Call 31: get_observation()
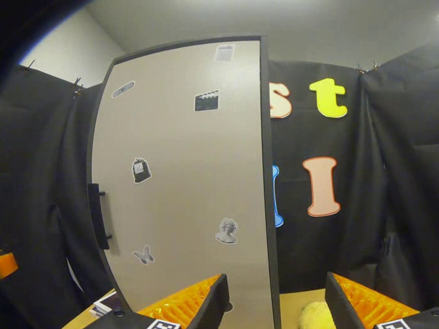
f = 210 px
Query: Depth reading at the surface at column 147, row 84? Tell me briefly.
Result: 15.0in or so.
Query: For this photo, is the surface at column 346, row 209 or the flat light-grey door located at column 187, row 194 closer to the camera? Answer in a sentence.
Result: The flat light-grey door located at column 187, row 194 is closest.
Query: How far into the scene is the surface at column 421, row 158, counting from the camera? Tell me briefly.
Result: Around 17.6in.
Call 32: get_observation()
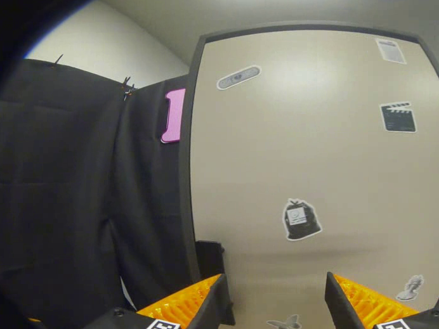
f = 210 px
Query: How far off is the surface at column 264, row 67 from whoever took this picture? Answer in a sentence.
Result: I'd estimate 8.7in.
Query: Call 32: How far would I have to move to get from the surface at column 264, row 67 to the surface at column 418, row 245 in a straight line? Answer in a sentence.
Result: The distance is about 12.0in.
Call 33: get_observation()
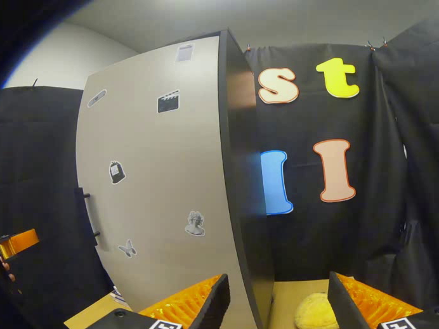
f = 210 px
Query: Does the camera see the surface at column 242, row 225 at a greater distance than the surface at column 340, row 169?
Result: no
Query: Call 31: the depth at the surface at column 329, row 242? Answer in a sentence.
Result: The surface at column 329, row 242 sits about 30.9in away.
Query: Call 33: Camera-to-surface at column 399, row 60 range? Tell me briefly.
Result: 19.0in or so.
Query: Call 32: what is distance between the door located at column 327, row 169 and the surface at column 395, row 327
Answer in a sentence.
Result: I'd say 6.6in.
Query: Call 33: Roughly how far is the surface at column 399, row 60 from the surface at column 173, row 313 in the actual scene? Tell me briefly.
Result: Looks like 40.8in.
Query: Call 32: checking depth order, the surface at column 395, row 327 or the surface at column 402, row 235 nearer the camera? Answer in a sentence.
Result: The surface at column 395, row 327 is nearer.
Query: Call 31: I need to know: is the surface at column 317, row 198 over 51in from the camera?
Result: no
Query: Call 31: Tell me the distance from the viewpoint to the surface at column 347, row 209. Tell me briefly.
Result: Roughly 31.0in.
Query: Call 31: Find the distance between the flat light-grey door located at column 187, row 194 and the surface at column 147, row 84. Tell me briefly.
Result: roughly 10.8in
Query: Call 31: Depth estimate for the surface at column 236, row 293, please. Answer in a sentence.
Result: That's 12.8in.
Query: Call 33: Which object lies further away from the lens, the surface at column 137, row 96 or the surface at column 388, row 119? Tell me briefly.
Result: The surface at column 388, row 119, by depth.
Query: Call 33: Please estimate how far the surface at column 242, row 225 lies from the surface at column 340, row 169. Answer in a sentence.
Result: They're about 24.6in apart.
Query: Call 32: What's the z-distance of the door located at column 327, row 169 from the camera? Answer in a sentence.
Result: It's roughly 7.0in from the lens.
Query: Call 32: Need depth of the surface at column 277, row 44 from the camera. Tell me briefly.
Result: Somewhere near 8.8in.
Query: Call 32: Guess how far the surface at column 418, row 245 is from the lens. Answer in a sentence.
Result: The depth is 4.7in.
